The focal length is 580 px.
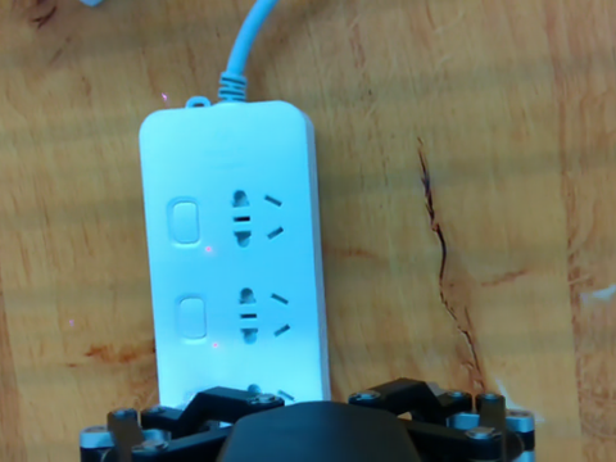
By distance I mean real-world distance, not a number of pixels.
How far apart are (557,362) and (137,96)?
0.765 feet

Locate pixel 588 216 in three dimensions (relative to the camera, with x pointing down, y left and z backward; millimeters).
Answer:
(-7, -124, -255)

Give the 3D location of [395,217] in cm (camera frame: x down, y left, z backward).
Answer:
(-0.6, -4.1, -26.8)

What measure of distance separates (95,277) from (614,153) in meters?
0.250

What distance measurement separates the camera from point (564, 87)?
254 millimetres

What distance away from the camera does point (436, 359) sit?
0.883 ft

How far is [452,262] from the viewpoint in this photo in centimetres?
26.5

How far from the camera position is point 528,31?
0.835 ft

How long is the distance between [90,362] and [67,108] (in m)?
0.127

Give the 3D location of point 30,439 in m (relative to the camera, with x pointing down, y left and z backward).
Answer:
(0.108, 0.144, -0.303)

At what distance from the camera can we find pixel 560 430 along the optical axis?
0.862 feet

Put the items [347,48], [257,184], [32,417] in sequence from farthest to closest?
1. [32,417]
2. [347,48]
3. [257,184]

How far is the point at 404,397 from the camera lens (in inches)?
6.33

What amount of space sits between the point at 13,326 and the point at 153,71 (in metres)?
0.149

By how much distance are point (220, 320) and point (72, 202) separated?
10.3cm

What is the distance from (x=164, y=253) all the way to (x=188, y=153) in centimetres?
4.5

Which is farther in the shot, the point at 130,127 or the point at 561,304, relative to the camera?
the point at 130,127

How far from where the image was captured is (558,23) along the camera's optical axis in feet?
0.828

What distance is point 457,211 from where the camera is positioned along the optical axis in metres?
0.264

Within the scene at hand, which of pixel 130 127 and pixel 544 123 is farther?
pixel 130 127

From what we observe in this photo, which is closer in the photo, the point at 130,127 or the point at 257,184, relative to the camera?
the point at 257,184

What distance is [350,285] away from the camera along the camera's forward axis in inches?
10.76

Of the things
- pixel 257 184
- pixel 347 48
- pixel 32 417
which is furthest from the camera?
pixel 32 417
